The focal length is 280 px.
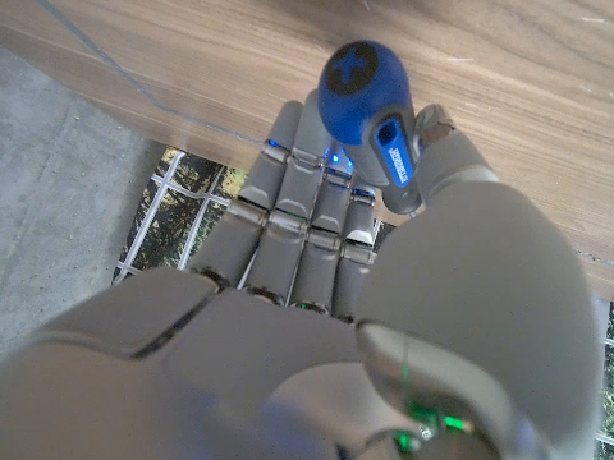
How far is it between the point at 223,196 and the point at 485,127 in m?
0.604

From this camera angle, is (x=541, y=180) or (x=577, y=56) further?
(x=541, y=180)

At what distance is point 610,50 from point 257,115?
31.2 cm

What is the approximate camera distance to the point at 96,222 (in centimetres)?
71.8

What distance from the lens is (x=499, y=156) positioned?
0.224 m

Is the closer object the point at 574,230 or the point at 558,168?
the point at 558,168

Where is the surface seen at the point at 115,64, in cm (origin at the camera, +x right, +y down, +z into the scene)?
(-21.5, -17.6, 37.4)

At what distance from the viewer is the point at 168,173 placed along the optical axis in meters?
0.734

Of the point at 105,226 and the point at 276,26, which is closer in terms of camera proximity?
the point at 276,26

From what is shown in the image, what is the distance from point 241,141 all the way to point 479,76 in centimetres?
37.8

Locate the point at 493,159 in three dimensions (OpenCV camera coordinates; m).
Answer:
(0.166, -0.059, 0.232)

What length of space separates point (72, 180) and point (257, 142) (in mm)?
429

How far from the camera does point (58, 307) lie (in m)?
0.695

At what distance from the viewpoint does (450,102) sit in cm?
19.0

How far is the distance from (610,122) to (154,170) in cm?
79.8

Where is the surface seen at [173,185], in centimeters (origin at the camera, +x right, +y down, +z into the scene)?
(-30.6, -9.4, 73.1)

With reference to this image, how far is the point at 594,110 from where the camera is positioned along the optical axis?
14.4 cm

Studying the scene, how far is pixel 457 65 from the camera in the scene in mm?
159

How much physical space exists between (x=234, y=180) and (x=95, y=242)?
331 millimetres

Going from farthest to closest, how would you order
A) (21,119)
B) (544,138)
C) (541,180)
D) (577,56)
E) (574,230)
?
(21,119), (574,230), (541,180), (544,138), (577,56)

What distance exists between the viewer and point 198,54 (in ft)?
0.897

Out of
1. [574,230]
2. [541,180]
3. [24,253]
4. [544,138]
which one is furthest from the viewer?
[24,253]

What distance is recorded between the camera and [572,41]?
0.117 meters
